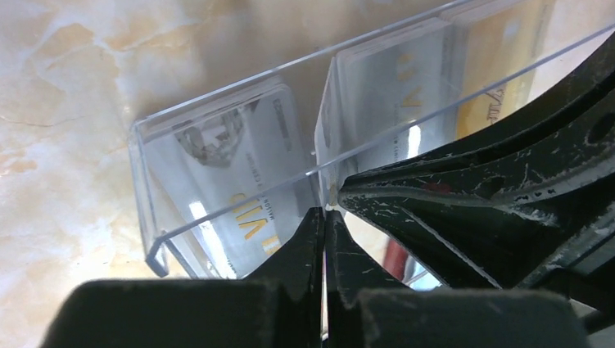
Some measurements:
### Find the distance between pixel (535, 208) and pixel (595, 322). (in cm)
3.5 centimeters

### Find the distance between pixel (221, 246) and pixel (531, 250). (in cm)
11.8 centimeters

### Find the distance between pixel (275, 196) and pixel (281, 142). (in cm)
2.3 centimeters

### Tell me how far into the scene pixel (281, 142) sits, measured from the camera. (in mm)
152 millimeters

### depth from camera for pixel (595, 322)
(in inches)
3.6 inches

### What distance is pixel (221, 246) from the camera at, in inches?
6.1 inches

